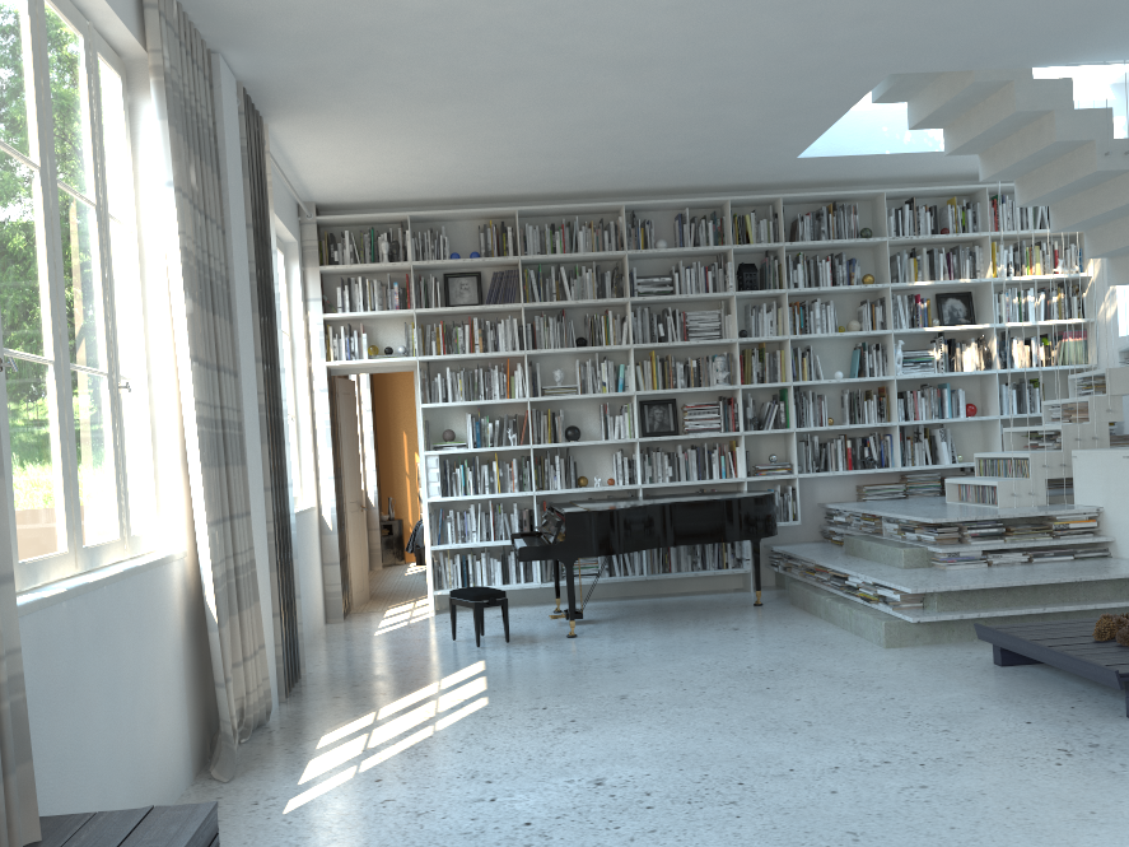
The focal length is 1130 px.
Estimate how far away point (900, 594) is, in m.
6.598
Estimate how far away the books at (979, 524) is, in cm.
717.6
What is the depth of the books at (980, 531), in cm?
713.9
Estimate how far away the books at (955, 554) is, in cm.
702.4
